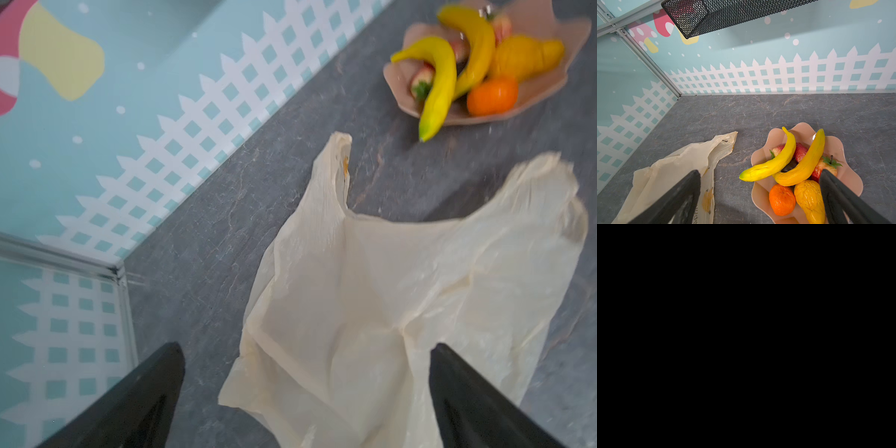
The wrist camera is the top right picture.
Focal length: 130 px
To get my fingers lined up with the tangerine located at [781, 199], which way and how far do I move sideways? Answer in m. 0.046 to the right
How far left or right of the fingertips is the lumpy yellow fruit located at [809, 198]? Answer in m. 0.103 to the right
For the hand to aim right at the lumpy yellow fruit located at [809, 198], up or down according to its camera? down
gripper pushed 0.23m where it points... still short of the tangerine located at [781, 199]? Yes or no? No.
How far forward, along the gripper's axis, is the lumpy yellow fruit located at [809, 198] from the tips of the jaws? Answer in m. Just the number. 0.097
